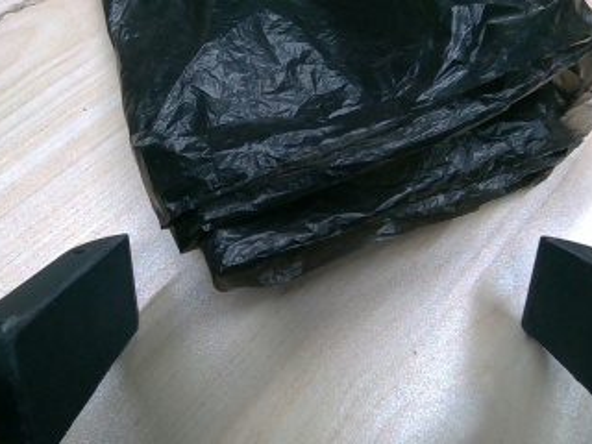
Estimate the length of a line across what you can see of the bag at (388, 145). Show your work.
Actual size ≈ 10.8 cm
Endpoints: (132, 145), (578, 145)
Apparent size = 578 - 132 = 446 px
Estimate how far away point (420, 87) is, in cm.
8.2
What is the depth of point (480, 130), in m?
0.091
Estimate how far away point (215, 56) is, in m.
0.099
